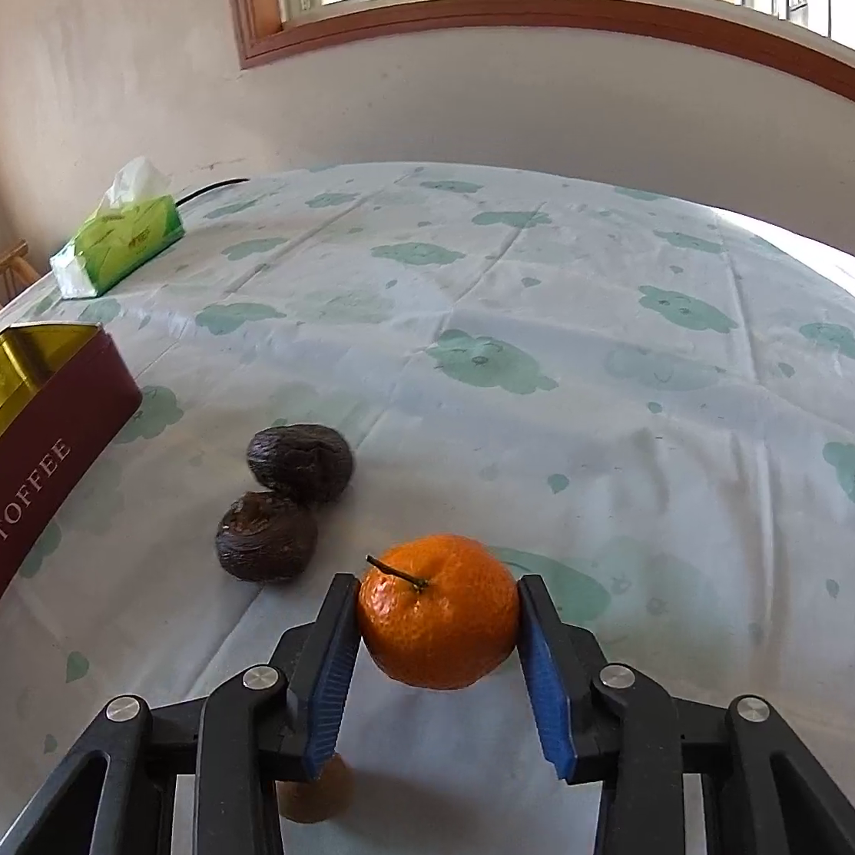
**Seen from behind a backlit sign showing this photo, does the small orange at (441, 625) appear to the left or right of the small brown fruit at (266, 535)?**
Left

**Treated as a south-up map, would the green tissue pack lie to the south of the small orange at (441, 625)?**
Yes

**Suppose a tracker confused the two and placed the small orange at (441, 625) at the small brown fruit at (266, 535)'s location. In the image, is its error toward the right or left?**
Left

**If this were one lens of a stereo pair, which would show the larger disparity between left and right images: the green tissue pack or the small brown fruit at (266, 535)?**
The small brown fruit

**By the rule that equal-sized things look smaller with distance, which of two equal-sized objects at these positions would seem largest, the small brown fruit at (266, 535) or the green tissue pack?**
The small brown fruit

